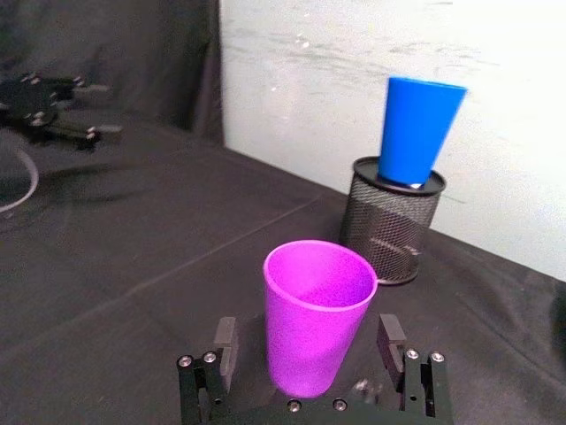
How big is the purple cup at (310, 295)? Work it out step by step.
Real size: about 9.2 cm
Edges: (271, 378), (335, 245)
Size in the image = sqrt((335 - 271)^2 + (378 - 245)^2) = 148 px
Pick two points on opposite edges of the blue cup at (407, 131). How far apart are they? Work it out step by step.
Real size: about 4.9 cm
Edges: (384, 128), (445, 137)
Size in the image = sqrt((445 - 384)^2 + (137 - 128)^2) = 62 px
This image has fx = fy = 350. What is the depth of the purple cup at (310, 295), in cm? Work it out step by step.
Distance from the camera = focal length * real size / size in the image = 350 * 9.2 / 148 = 21.8 cm
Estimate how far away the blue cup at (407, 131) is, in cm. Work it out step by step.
Distance from the camera = focal length * real size / size in the image = 350 * 4.9 / 62 = 27.7 cm
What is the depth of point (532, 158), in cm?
56.4
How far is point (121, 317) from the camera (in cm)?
25.0
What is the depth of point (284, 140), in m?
0.91
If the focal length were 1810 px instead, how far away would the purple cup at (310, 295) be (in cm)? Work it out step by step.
Distance from the camera = focal length * real size / size in the image = 1810 * 9.2 / 148 = 112.5 cm
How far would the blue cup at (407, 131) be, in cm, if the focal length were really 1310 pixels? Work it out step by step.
Distance from the camera = focal length * real size / size in the image = 1310 * 4.9 / 62 = 103.5 cm
